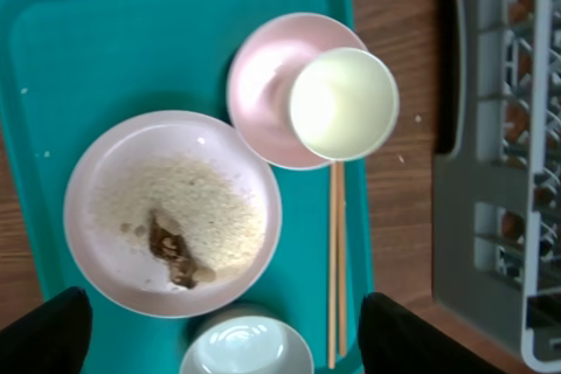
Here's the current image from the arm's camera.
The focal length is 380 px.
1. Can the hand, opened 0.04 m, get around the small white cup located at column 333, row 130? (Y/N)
N
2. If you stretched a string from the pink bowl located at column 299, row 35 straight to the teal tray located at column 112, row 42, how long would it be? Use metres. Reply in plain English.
Straight-line distance, the pink bowl located at column 299, row 35 to the teal tray located at column 112, row 42: 0.155 m.
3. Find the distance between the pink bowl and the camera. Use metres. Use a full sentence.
Looking through the camera, the pink bowl is about 0.303 m away.
